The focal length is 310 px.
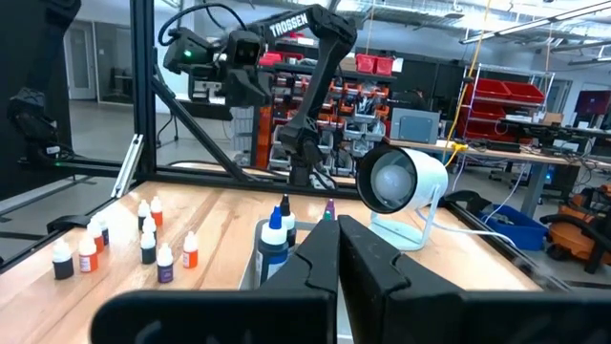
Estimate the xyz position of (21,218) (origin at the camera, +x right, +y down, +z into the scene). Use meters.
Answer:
(-1.934, 0.304, 2.085)

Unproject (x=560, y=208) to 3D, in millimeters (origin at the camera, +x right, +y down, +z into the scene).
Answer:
(2011, 280, 2434)

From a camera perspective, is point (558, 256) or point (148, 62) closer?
point (148, 62)

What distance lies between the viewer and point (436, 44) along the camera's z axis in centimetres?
446.8

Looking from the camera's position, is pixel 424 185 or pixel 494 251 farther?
pixel 494 251

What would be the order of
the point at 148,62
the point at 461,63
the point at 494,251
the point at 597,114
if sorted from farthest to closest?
1. the point at 461,63
2. the point at 597,114
3. the point at 148,62
4. the point at 494,251

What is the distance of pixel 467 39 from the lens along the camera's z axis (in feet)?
14.509

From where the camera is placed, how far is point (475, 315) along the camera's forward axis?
0.035 m

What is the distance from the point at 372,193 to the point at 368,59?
6.225 ft

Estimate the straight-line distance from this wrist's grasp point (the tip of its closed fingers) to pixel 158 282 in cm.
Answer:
35.3

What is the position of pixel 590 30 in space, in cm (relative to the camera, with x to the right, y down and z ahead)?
(384.2, -194.0, 418.3)

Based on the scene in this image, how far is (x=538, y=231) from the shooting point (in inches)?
92.49

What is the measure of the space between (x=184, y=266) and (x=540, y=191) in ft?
10.361

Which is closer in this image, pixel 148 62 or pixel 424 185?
pixel 424 185

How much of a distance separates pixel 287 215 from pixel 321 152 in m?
0.387

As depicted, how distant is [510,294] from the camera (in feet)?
0.115

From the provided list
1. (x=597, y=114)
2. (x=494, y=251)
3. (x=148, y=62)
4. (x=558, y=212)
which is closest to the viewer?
(x=494, y=251)

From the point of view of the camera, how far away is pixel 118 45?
13.693ft

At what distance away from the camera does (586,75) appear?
4.289 m

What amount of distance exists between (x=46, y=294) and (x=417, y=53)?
16.176 ft

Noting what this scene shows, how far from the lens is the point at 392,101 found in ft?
7.580

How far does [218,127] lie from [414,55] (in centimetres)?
284.4

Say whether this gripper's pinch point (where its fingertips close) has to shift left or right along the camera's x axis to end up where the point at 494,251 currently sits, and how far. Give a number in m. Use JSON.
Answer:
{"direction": "right", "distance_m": 0.329}

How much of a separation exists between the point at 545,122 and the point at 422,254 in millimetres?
3924

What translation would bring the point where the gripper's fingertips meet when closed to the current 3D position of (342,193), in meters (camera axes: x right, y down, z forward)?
(0.074, 0.029, 0.631)

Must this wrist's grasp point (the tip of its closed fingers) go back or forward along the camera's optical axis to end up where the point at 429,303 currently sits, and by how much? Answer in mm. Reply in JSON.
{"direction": "back", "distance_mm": 67}

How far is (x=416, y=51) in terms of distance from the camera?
4480mm
